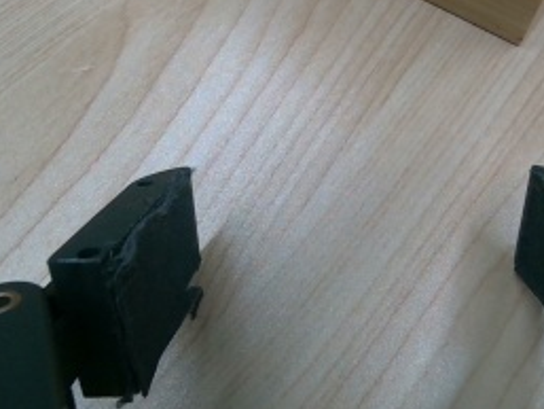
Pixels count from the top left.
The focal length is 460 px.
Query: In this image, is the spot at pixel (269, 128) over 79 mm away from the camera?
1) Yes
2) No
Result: 1
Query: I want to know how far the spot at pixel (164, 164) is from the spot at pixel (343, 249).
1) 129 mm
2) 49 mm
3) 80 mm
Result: 2
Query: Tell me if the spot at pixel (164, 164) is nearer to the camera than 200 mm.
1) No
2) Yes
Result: 2
